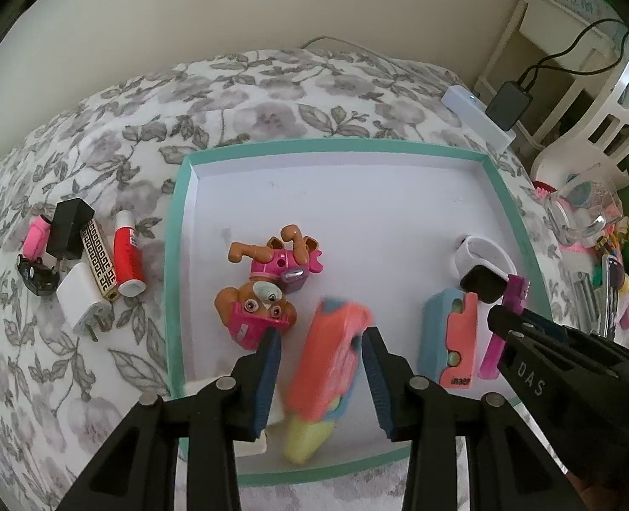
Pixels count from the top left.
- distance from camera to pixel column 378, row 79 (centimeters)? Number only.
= 30
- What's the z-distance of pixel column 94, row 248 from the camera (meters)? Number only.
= 0.16
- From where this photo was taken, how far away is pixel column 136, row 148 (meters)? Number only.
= 0.22
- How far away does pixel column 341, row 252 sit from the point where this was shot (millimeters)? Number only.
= 190
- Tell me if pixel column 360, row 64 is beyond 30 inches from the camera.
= No.
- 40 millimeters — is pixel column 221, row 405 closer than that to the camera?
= No.
